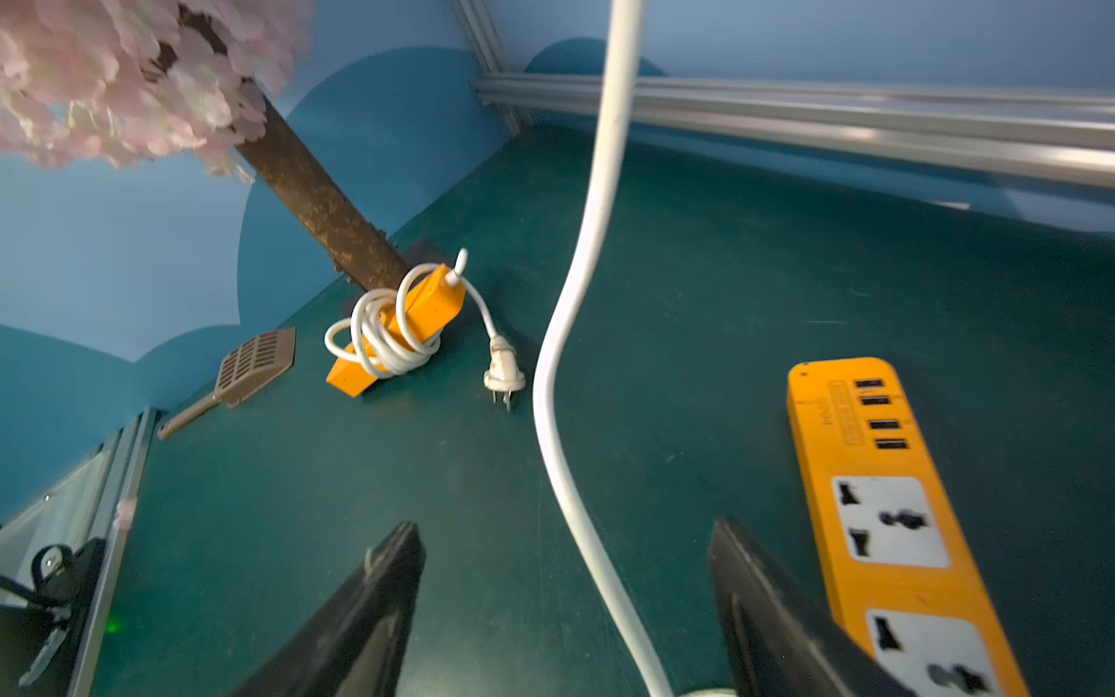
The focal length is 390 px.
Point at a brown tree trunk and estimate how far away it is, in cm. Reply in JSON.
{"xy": [280, 158], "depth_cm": 38.2}
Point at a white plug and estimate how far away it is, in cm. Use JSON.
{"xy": [505, 378], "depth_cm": 32.1}
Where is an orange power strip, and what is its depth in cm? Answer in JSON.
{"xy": [907, 593], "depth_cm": 15.7}
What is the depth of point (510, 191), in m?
0.60
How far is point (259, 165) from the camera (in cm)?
37.9
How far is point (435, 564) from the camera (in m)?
0.28
